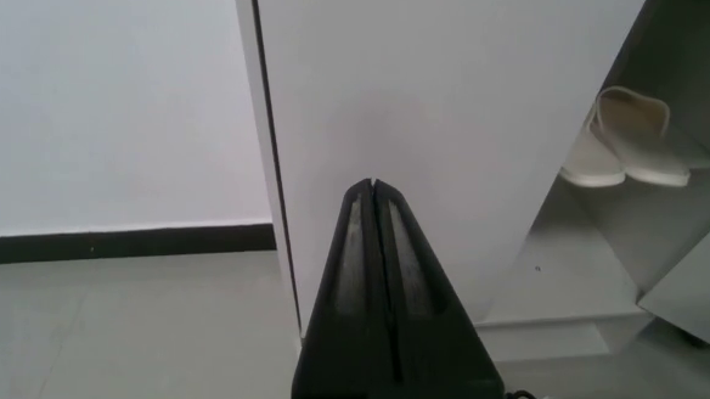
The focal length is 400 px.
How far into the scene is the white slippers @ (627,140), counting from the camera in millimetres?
About 444 mm.
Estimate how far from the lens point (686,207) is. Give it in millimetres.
About 481 mm.
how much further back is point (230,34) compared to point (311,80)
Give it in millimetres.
About 239 mm.
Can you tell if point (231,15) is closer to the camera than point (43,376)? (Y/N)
Y.
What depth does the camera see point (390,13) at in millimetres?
About 228 mm.
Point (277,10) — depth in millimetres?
About 217 mm.
